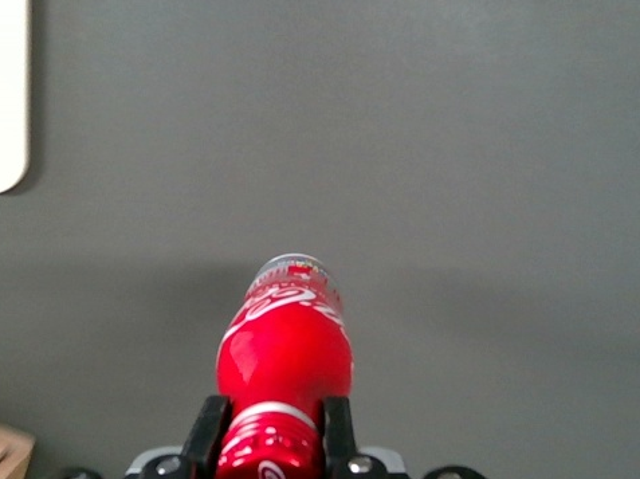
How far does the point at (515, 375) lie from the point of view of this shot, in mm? 467 mm.
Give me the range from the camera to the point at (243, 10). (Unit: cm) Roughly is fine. 40 cm.
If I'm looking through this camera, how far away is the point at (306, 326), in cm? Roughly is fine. 17 cm.
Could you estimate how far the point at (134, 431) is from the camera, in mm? 473 mm.
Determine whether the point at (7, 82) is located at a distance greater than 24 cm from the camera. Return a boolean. True
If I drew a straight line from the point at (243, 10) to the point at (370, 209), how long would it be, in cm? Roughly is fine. 19 cm.
